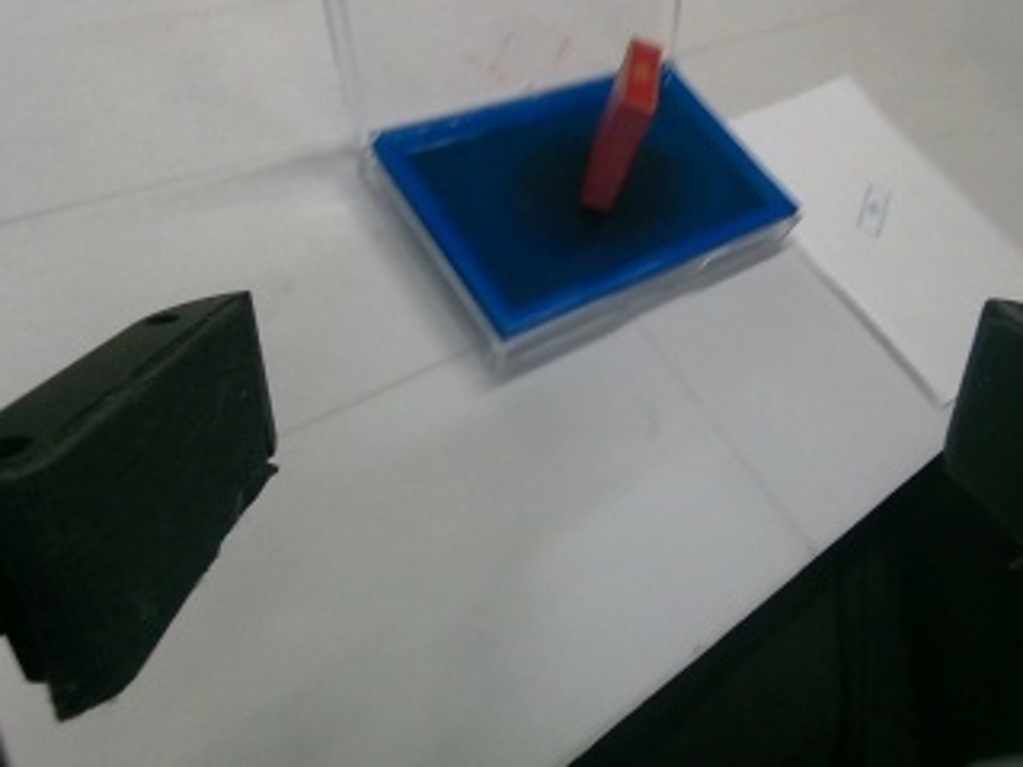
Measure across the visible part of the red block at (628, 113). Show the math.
Actual size ≈ 5.2 cm
Edges: (594, 209), (654, 44)
Apparent size = √((654 - 594)² + (209 - 44)²) = 176 px
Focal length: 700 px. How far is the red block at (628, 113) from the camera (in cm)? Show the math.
Distance = focal length × actual size / apparent size = 700 × 5.2 / 176 = 20.7 cm
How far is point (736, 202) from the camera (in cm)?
25.3
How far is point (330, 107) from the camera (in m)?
0.244
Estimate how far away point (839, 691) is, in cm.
26.6
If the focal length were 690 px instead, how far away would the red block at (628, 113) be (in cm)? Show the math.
Distance = focal length × actual size / apparent size = 690 × 5.2 / 176 = 20.4 cm
